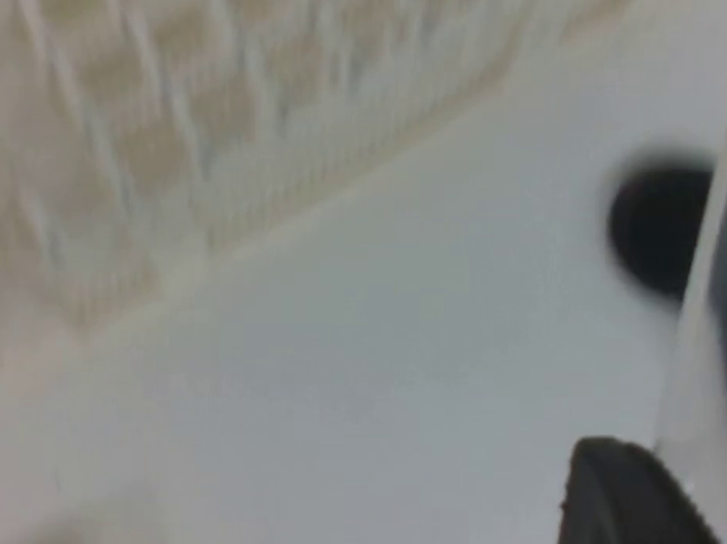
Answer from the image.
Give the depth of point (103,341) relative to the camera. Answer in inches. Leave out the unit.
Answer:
12.0
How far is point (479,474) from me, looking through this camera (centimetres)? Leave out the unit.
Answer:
29.1
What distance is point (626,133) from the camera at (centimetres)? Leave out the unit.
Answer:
32.0
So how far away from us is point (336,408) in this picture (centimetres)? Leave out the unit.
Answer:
30.5
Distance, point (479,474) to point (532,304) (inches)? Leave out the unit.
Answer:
2.2
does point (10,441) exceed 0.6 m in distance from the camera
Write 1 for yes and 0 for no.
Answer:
0
